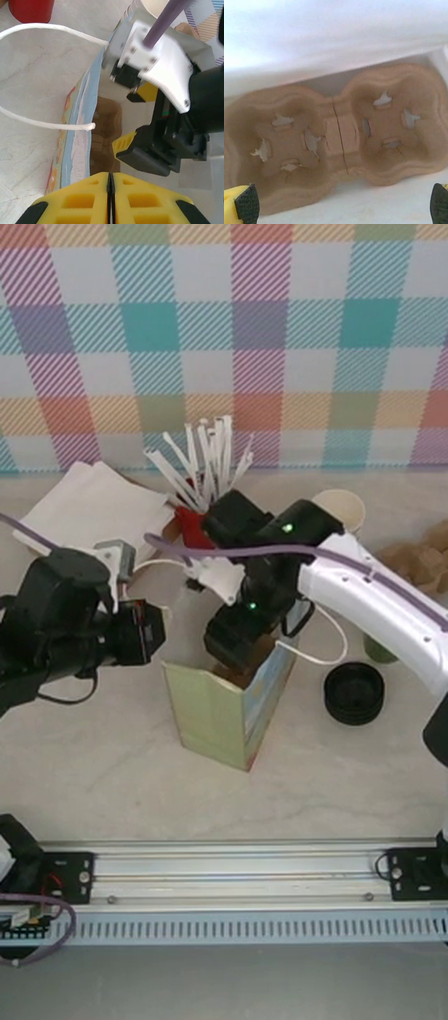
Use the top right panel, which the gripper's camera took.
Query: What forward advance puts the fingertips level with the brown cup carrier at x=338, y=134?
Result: 114 mm
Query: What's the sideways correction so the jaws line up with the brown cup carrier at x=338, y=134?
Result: 4 mm left
